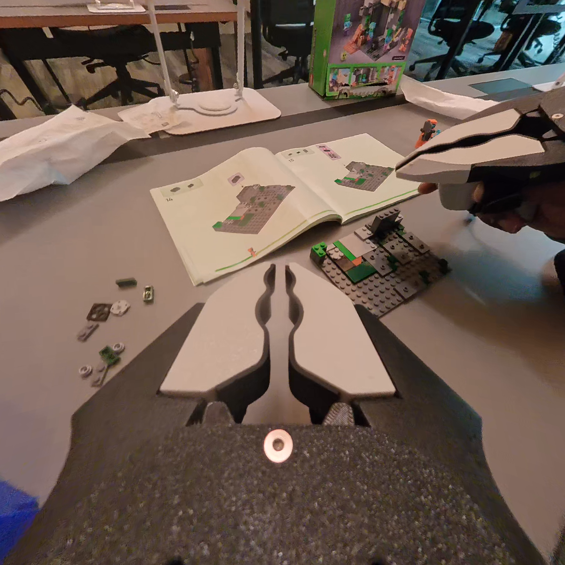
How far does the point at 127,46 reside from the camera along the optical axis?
122.3 cm

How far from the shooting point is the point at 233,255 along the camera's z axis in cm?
26.0

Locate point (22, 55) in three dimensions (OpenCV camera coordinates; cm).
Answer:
(-115.4, -100.9, 105.2)

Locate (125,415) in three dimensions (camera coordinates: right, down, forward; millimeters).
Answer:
(-38, 32, 57)

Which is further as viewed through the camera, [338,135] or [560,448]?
[338,135]

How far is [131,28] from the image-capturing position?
1186mm

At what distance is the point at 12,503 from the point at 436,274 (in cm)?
36.5

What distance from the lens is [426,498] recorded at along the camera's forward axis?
0.043 metres

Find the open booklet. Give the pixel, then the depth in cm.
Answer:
(275, 208), 28.4 cm

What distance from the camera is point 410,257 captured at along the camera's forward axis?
267 mm

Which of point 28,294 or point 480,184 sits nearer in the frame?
point 480,184

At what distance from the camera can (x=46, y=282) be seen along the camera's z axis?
0.755 ft

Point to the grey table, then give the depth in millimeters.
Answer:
[91, 244], 260 millimeters

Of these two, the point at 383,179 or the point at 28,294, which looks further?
the point at 383,179

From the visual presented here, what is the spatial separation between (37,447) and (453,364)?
32.0 cm

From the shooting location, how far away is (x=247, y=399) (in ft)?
0.236

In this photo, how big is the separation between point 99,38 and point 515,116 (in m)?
1.787

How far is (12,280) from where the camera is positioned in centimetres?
22.9

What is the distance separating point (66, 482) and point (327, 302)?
3.34 inches
